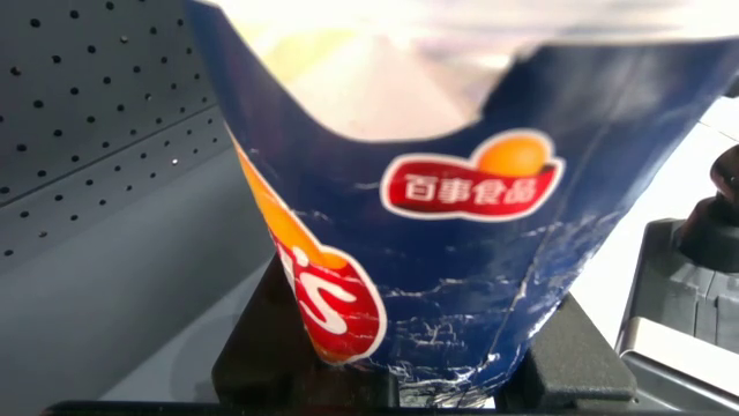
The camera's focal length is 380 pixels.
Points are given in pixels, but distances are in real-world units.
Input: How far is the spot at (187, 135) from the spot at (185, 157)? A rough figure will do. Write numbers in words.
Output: two centimetres
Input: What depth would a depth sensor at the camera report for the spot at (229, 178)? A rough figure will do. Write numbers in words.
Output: thirty-nine centimetres
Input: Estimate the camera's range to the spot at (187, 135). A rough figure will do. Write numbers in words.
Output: thirty-seven centimetres
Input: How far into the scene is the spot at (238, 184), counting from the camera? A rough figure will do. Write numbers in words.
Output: thirty-nine centimetres
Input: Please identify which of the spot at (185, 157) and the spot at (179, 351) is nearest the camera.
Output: the spot at (179, 351)
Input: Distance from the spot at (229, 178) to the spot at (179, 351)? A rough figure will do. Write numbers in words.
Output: eighteen centimetres
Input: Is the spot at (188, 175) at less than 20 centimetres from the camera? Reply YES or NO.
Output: NO
